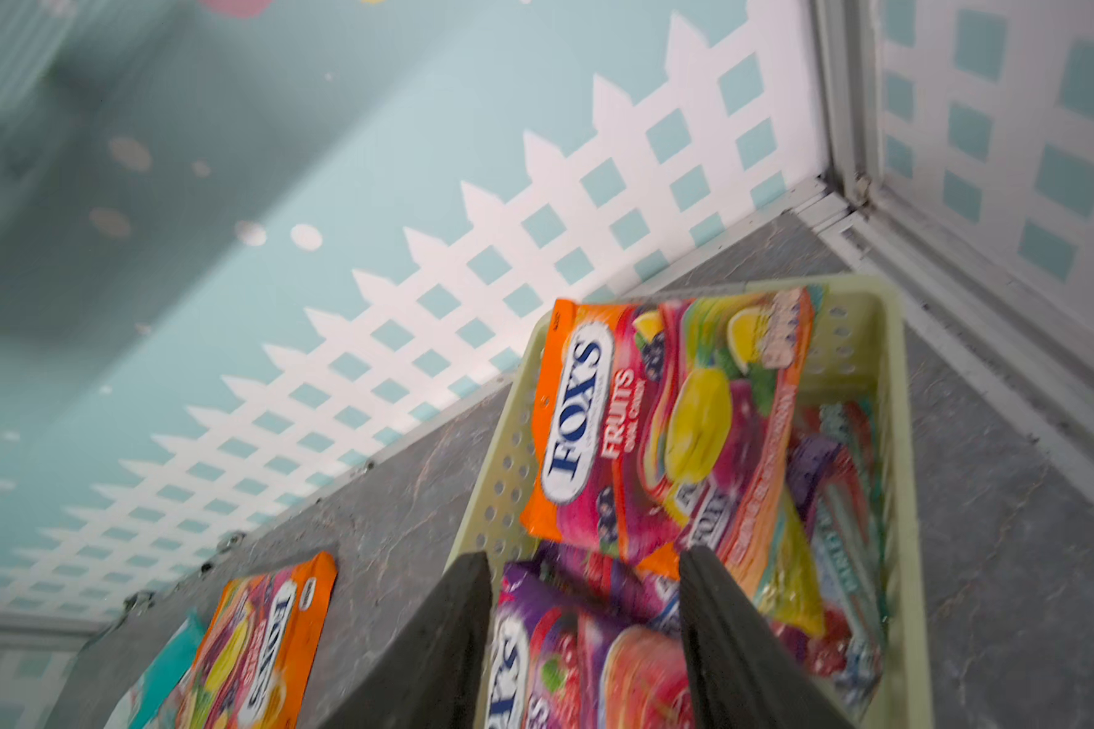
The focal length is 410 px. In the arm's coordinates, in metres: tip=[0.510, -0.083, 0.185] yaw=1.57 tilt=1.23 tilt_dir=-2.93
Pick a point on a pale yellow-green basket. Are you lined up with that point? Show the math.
Pale yellow-green basket: at (506, 450)
Where the gripper would land if lowered vertically: (760, 664)
Gap right in the image: about -0.116 m
Gap up in the image: about 0.104 m
Image right, in the arm's axes = (cos(yaw), sin(yaw)) = (cos(1.57), sin(1.57)) = (0.001, 1.000)
Image up, in the arm's axes = (-sin(yaw), cos(yaw)) = (-1.000, 0.001)
Move = gap right * image right + gap up * image up = -0.116 * (0.001, 1.000) + 0.104 * (-1.000, 0.001) = (-0.104, -0.116) m
Target = tip + move = (0.510, -0.083) + (-0.104, -0.116) = (0.406, -0.199) m
Distance to move = sqrt((-0.104)^2 + (-0.116)^2) = 0.156 m
Lined up (within 0.02 m)? 0.156 >= 0.02, so no
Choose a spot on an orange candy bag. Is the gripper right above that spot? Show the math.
Orange candy bag: at (660, 431)
Where the gripper would land if lowered vertically: (760, 664)
Gap right in the image: about -0.007 m
Gap up in the image: about 0.083 m
Image right, in the arm's axes = (cos(yaw), sin(yaw)) = (cos(1.57), sin(1.57)) = (0.001, 1.000)
Image up, in the arm's axes = (-sin(yaw), cos(yaw)) = (-1.000, 0.001)
Move = gap right * image right + gap up * image up = -0.007 * (0.001, 1.000) + 0.083 * (-1.000, 0.001) = (-0.083, -0.007) m
Target = tip + move = (0.510, -0.083) + (-0.083, -0.007) = (0.427, -0.090) m
Distance to move = sqrt((-0.083)^2 + (-0.007)^2) = 0.083 m
Lined up (within 0.02 m)? 0.083 >= 0.02, so no
